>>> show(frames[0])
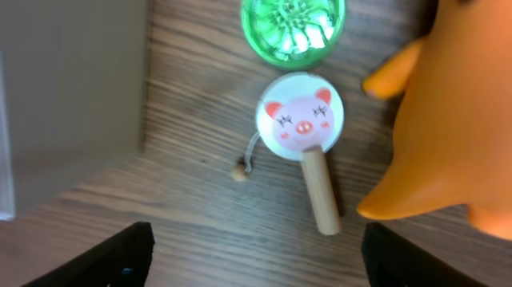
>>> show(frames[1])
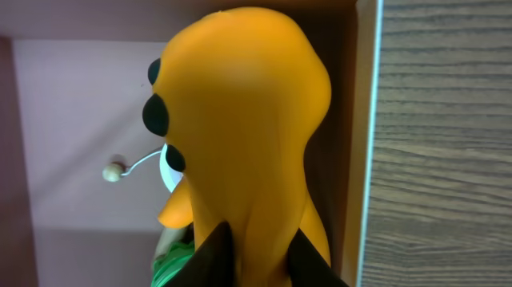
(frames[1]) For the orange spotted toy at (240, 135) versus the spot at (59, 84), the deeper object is the spot at (59, 84).
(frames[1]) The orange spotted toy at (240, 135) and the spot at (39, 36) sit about 0.167 m from each other.
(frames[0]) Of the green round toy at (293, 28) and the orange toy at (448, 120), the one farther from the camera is the green round toy.
